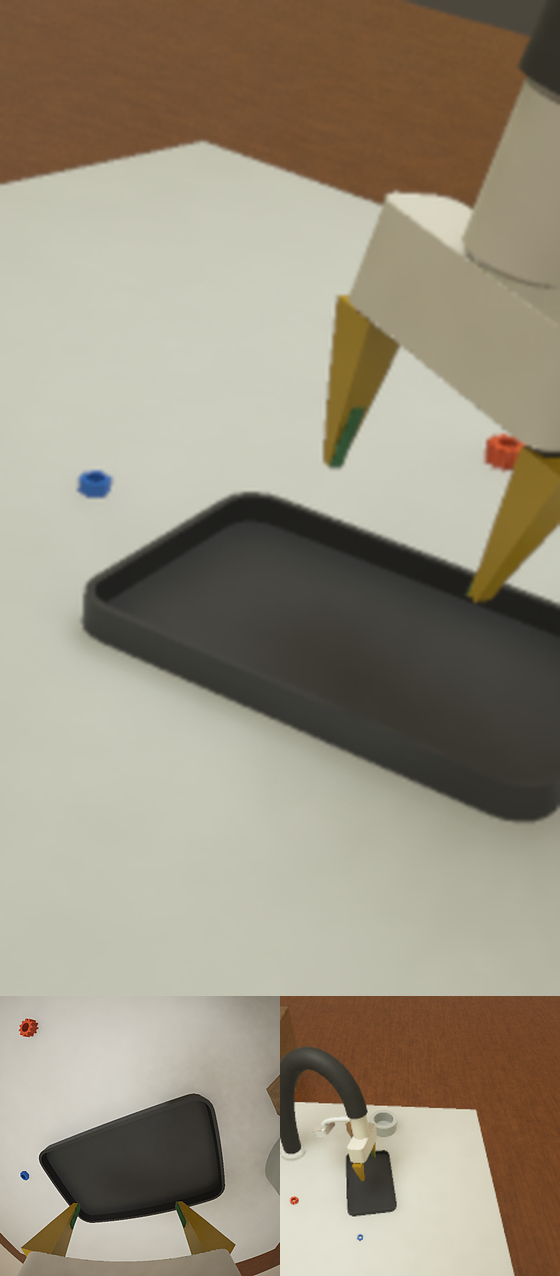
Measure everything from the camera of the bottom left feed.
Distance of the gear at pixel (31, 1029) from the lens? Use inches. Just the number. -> 5.8
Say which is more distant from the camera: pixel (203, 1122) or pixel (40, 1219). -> pixel (40, 1219)
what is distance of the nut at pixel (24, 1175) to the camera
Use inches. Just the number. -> 9.6
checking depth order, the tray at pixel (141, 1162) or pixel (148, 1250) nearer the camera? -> tray at pixel (141, 1162)
